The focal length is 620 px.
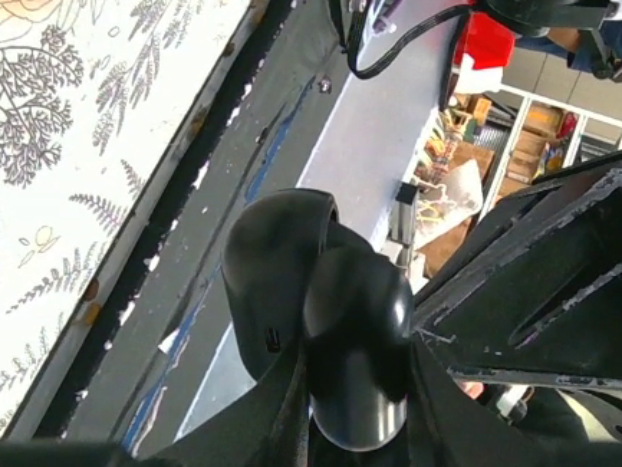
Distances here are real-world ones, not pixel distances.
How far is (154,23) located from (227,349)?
23.4 cm

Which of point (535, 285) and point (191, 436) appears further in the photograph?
point (535, 285)

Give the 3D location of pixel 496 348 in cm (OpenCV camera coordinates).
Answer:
(5.1, 3.2, 16.4)

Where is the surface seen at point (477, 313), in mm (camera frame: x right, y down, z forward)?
(45, 22, 163)

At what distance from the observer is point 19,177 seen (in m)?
0.198

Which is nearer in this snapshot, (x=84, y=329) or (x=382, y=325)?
(x=382, y=325)

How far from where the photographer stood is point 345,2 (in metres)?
0.385

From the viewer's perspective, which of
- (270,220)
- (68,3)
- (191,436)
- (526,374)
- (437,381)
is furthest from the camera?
(68,3)

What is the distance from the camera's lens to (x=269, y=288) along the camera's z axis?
0.444ft

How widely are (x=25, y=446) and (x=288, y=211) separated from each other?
0.101 m

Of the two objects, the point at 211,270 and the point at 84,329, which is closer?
the point at 84,329

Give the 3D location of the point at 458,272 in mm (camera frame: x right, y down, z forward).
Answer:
(42, 11, 171)

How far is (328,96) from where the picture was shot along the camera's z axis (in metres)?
0.434

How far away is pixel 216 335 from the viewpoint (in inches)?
15.21

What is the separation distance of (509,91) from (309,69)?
427.3 cm

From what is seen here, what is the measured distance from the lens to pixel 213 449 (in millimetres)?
80

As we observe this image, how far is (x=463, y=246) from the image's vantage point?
0.620ft

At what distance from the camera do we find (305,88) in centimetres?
38.7

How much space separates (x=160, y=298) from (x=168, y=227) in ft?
0.121

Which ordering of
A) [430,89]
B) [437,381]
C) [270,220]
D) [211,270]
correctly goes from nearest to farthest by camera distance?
[437,381], [270,220], [211,270], [430,89]

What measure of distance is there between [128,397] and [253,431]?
24.4cm

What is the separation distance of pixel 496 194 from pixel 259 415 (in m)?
4.210

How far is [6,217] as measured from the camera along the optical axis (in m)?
0.199
